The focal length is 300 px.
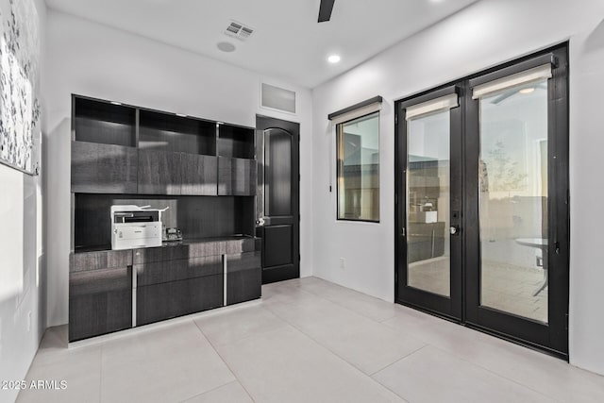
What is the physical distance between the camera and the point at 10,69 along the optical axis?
1723 mm

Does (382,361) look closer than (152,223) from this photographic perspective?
Yes

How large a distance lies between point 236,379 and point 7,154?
195cm

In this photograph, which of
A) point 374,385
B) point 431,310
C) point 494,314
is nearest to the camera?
point 374,385

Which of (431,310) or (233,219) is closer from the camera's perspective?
(431,310)

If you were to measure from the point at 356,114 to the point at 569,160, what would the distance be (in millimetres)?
2402

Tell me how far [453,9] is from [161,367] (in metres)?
4.10

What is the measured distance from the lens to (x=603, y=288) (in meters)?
2.13

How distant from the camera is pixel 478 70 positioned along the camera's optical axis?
2.87 m

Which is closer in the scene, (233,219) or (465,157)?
(465,157)

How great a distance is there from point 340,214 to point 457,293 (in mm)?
1913

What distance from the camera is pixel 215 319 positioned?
3160 millimetres

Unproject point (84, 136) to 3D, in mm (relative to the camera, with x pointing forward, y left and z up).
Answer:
(3125, 2269, 679)

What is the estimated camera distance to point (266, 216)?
4520 millimetres

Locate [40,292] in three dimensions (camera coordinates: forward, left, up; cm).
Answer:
(268, 235, -81)

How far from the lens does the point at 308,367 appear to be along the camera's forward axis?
7.37 ft

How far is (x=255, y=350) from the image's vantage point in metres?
2.50

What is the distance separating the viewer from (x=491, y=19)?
275cm

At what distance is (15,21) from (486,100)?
3644 millimetres

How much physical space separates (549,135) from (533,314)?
4.91ft

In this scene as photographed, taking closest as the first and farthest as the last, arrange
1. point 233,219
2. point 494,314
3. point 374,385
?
point 374,385 → point 494,314 → point 233,219

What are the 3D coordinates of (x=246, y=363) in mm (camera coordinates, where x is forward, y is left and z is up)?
(2295, 423, -1243)

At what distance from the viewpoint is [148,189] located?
10.00 ft
